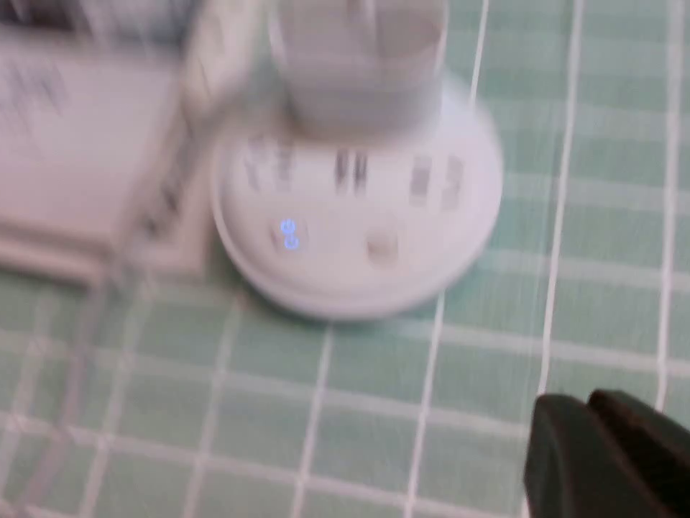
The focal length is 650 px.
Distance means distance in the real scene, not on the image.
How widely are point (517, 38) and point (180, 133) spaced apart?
0.599 ft

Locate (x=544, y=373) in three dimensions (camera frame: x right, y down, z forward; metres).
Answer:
(0.089, 0.051, 0.291)

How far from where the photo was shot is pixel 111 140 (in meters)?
0.314

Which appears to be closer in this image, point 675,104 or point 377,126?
point 377,126

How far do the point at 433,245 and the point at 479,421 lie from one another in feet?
0.264

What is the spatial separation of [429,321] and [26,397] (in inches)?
7.74

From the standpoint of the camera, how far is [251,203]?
0.986 ft

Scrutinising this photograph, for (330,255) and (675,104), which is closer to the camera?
(330,255)

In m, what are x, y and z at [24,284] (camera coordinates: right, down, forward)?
(-0.162, 0.013, 0.331)

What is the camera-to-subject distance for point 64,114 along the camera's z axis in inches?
12.66

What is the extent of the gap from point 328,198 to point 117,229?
9.7 centimetres

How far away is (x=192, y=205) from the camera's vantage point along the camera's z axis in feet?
1.089

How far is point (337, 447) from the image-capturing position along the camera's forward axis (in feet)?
0.951

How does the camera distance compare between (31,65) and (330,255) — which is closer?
(330,255)

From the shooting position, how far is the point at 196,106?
33.8 centimetres

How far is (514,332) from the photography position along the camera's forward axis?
0.298m

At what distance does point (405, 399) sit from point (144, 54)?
0.212 metres

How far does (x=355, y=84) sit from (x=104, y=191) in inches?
5.06

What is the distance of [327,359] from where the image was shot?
30.2cm

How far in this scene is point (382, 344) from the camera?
0.302 meters

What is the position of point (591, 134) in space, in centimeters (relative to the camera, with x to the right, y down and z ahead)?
(12.1, -6.1, 32.4)
